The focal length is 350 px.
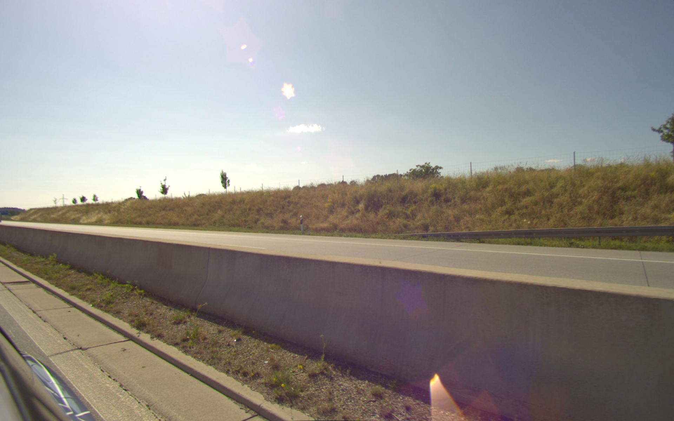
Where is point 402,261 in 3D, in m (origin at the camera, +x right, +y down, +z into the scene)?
(1.79, 1.29, 8.82)

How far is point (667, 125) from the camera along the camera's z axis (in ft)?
69.5

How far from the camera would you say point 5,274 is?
9299mm

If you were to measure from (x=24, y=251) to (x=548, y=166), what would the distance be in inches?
1050

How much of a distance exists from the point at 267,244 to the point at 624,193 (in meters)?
16.0

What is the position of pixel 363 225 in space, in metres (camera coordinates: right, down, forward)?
(2.05, 0.97, 22.36)

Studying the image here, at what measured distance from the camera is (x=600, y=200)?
1610 centimetres

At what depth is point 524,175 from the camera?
66.0ft

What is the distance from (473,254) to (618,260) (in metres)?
3.33

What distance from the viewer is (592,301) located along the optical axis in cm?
211

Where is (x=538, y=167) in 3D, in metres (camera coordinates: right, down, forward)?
(12.79, -2.53, 21.65)

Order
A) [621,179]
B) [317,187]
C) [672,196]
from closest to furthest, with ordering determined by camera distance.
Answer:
1. [672,196]
2. [621,179]
3. [317,187]

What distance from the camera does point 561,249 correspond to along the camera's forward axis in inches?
442

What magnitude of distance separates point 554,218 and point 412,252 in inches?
370

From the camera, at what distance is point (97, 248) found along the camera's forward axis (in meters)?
8.15

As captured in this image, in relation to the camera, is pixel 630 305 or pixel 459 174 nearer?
pixel 630 305

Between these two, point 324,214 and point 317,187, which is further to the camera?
point 317,187

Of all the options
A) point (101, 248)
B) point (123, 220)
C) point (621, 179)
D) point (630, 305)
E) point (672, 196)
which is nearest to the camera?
point (630, 305)

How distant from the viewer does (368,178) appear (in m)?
27.4

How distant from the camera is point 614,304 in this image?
6.75 ft

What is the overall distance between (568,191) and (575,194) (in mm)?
370

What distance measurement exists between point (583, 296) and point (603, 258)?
8.51 meters

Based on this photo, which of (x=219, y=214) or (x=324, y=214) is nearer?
(x=324, y=214)
